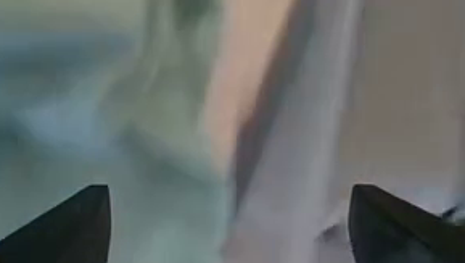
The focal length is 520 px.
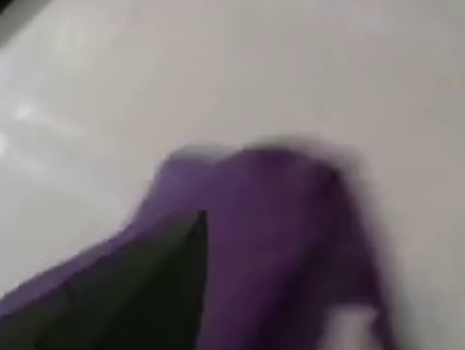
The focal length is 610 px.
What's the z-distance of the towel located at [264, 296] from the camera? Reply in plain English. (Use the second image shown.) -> The towel located at [264, 296] is at a depth of 154 millimeters.
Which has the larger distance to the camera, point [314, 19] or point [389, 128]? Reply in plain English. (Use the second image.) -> Between point [314, 19] and point [389, 128], the object deeper in the scene is point [314, 19].
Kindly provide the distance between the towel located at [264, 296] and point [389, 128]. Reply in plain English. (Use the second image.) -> The straight-line distance between the towel located at [264, 296] and point [389, 128] is 115 millimeters.
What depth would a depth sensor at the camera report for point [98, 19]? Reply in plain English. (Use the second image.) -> Measured from the camera, point [98, 19] is 309 millimeters away.
